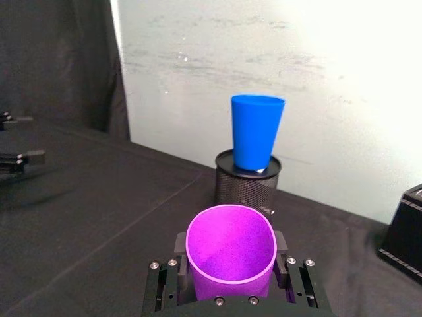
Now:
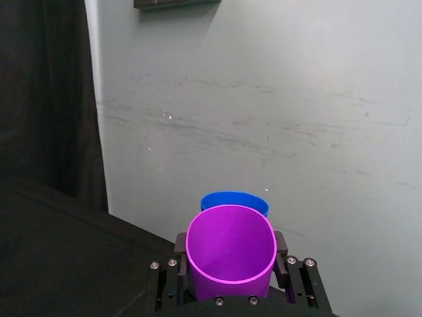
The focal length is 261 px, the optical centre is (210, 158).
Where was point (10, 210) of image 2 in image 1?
[52, 141]
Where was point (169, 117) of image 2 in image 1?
[185, 59]
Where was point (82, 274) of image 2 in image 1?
[125, 181]
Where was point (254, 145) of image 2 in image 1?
[266, 81]
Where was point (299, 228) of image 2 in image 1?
[306, 157]
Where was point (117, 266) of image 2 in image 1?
[152, 176]
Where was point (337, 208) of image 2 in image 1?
[342, 136]
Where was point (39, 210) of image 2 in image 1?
[76, 141]
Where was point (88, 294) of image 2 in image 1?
[134, 192]
